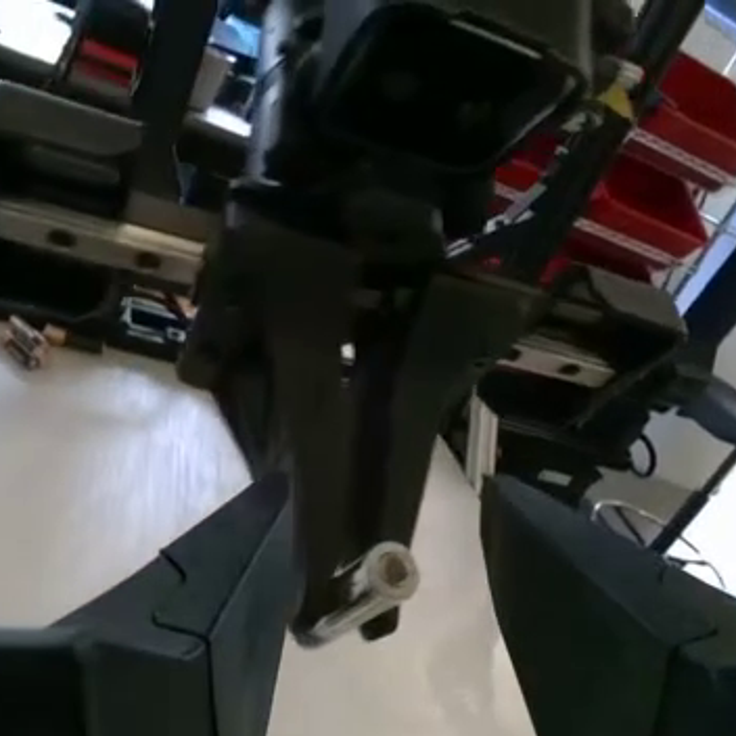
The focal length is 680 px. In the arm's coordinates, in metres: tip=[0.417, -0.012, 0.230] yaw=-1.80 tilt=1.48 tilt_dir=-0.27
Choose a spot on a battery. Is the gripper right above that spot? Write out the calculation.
Battery: pixel (360, 592)
Going straight down, the gripper lands: below the picture
Gap right in the picture ≈ 0.009 m
Gap up in the picture ≈ 0.007 m
Picture right, in the arm's axes = (cos(yaw), sin(yaw)) = (cos(-1.80), sin(-1.80)) = (-0.227, -0.974)
Picture up, in the arm's axes = (-sin(yaw), cos(yaw)) = (0.974, -0.227)
Move = gap right × picture right + gap up × picture up = 0.009 × (-0.227, -0.974) + 0.007 × (0.974, -0.227) = (0.005, -0.010) m
Target = tip + move = (0.417, -0.012) + (0.005, -0.010) = (0.422, -0.022) m
Distance to move = √(0.005² + (-0.010)²) = 0.011 m
Lined up (within 0.02 m)? 0.011 < 0.02, so yes
